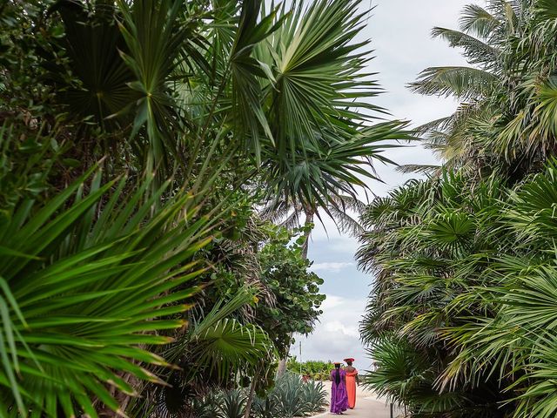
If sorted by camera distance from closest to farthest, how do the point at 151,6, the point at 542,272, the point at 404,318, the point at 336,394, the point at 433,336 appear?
the point at 151,6 → the point at 542,272 → the point at 433,336 → the point at 404,318 → the point at 336,394

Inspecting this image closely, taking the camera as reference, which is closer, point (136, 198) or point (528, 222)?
point (136, 198)

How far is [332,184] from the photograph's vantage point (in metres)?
4.88

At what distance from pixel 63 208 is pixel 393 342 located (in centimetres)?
802

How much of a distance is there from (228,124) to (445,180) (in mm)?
5554

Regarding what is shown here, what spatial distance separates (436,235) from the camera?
803cm

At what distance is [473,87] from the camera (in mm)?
20359

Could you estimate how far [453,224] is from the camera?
778 centimetres

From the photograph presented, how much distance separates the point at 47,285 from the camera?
1931 millimetres

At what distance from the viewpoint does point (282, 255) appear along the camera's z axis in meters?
8.16

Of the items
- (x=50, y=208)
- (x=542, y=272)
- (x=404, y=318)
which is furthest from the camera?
(x=404, y=318)

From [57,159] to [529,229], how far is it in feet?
17.3

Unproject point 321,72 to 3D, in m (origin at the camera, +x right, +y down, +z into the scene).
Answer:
(0.31, -0.97, 4.04)

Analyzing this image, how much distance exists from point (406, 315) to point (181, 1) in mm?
7412

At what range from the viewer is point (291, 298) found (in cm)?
798

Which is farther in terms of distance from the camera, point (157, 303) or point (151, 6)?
point (151, 6)

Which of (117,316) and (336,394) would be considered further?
(336,394)

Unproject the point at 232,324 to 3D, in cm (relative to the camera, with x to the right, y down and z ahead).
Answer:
(-47, 118, 577)

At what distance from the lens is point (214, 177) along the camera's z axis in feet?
11.3

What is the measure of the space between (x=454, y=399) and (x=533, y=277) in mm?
2795

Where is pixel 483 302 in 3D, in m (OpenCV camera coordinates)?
(2.49, 1.14, 6.89)

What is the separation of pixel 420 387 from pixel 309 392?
6.09 m

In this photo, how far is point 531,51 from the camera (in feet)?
31.6
